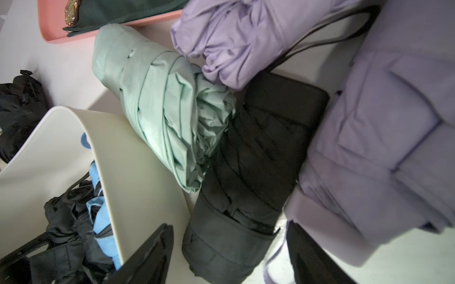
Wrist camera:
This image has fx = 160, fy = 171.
If a zoomed-in crop is centered on the green umbrella near x=160, y=105 and I want it on the purple umbrella near x=234, y=41 instead, which way do I slide the crop, right or left?
=> Right
If the photo were rotated 180 degrees, would the green umbrella near x=160, y=105 be to the left or right of the black covered umbrella near x=248, y=160?
=> Right
